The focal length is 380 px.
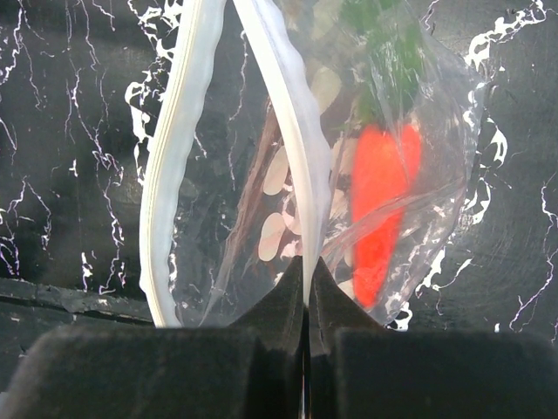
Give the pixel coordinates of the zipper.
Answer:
(290, 132)

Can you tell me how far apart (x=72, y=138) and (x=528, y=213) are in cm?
41.4

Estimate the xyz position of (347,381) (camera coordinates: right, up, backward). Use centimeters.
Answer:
(0.6, -1.6, -3.4)

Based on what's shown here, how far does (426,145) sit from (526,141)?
0.077 metres

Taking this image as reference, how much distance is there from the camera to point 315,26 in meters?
0.293

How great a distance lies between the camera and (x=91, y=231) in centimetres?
39.4

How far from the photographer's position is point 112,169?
37.1 cm

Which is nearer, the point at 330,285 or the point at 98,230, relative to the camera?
the point at 330,285

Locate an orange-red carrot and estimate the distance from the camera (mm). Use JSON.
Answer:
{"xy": [382, 201], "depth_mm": 314}

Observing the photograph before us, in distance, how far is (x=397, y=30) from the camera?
28.5cm

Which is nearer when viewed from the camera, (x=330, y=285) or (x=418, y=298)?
(x=330, y=285)

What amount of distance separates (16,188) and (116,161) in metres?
0.118

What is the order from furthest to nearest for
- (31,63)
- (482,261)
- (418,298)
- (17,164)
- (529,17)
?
1. (17,164)
2. (31,63)
3. (418,298)
4. (482,261)
5. (529,17)

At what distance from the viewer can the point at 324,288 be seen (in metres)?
0.106

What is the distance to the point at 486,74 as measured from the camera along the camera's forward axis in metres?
0.279

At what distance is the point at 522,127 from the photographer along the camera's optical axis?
0.924 ft

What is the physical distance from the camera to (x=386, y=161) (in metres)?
0.305

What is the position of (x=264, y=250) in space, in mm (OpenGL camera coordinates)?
(-13, -39, -358)

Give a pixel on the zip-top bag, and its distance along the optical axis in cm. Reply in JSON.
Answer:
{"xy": [430, 132], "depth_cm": 29.8}

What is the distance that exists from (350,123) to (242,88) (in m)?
0.100
